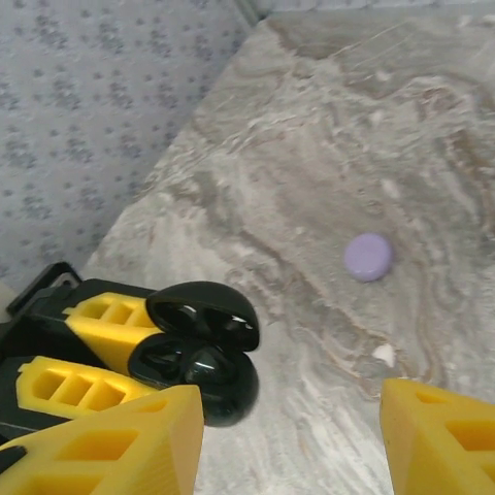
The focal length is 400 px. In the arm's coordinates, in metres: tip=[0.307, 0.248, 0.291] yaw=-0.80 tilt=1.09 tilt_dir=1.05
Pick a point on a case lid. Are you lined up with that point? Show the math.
Case lid: pixel (209, 311)
Spot straight below the gripper: (468, 470)
Offset right in the picture ≈ -0.039 m
Offset up in the picture ≈ 0.036 m
Picture right, in the arm's axes = (cos(yaw), sin(yaw)) = (cos(-0.80), sin(-0.80)) = (0.697, -0.717)
Picture up, in the arm's axes = (-sin(yaw), cos(yaw)) = (0.717, 0.697)
Move = offset right × picture right + offset up × picture up = -0.039 × (0.697, -0.717) + 0.036 × (0.717, 0.697) = (-0.001, 0.053) m
Goal = tip + move = (0.307, 0.248) + (-0.001, 0.053) = (0.306, 0.301) m
Length of the move = √((-0.001)² + 0.053²) = 0.053 m
Lined up (within 0.02 m)? 0.053 ≥ 0.02, so no
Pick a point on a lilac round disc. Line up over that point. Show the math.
Lilac round disc: pixel (368, 255)
Spot straight below the gripper: (468, 470)
Offset right in the picture ≈ -0.043 m
Offset up in the picture ≈ 0.187 m
Picture right, in the arm's axes = (cos(yaw), sin(yaw)) = (cos(-0.80), sin(-0.80)) = (0.697, -0.717)
Picture up, in the arm's axes = (-sin(yaw), cos(yaw)) = (0.717, 0.697)
Move = offset right × picture right + offset up × picture up = -0.043 × (0.697, -0.717) + 0.187 × (0.717, 0.697) = (0.104, 0.161) m
Goal = tip + move = (0.307, 0.248) + (0.104, 0.161) = (0.411, 0.409) m
Length of the move = √(0.104² + 0.161²) = 0.192 m
Already lined up (within 0.02 m)? 0.192 ≥ 0.02, so no
